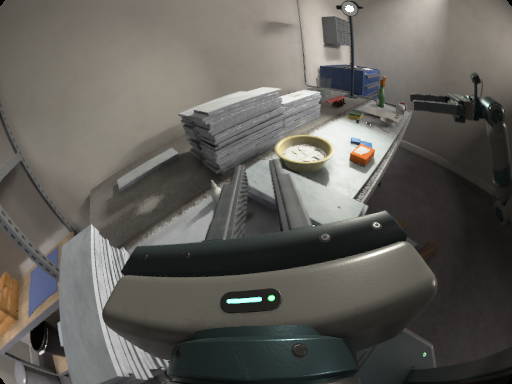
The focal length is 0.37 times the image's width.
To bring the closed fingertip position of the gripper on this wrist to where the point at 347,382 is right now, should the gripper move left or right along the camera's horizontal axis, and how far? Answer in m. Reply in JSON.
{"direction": "right", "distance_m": 0.019}

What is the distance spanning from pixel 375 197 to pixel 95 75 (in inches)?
82.12

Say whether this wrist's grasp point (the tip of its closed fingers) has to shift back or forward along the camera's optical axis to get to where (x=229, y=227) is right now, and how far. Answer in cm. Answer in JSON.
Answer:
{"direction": "back", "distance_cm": 10.0}

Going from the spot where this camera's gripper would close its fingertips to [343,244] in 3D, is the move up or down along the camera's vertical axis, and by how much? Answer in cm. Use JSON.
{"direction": "down", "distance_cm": 4.1}

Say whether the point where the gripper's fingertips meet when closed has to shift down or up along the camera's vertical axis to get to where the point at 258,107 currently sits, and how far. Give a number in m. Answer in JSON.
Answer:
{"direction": "up", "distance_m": 0.254}

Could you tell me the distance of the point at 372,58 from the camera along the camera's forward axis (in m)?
1.655

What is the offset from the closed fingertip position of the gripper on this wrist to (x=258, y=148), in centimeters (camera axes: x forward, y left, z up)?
(46.2, -0.6, 13.4)

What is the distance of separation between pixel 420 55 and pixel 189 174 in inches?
102.99

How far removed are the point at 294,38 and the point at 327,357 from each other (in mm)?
1784

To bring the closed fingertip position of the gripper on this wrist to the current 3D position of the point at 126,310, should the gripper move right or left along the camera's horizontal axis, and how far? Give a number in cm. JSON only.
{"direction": "left", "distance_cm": 5.0}

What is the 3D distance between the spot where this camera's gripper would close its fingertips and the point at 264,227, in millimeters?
244

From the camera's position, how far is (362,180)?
501 mm

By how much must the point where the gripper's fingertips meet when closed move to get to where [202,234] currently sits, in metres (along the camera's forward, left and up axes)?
(0.227, 0.130, -0.123)

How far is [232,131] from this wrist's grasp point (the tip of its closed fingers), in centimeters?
39.2

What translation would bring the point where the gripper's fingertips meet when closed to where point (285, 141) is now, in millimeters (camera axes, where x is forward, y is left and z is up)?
(417, -97, 150)

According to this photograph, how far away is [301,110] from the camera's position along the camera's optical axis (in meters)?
0.826

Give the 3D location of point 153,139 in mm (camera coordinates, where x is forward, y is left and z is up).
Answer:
(905, 556, 285)

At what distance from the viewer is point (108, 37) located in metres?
0.477

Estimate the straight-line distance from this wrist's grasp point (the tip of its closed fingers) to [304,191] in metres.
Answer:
0.232

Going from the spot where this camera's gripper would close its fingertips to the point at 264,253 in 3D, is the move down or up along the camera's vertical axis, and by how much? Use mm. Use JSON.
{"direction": "down", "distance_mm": 45}
